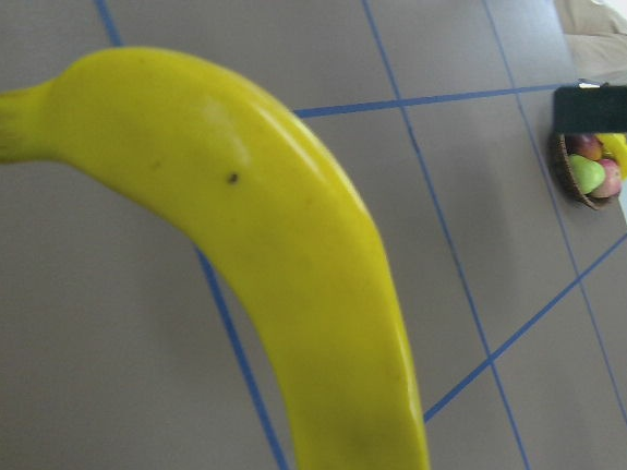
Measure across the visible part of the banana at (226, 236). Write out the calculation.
Real span ≈ 13.0 cm
Edge pixels: (71, 65), (427, 458)
Apparent span = √((427 − 71)² + (458 − 65)²) = 530 px
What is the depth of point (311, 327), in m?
0.113
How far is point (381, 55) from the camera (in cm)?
71.7
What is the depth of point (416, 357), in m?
0.640
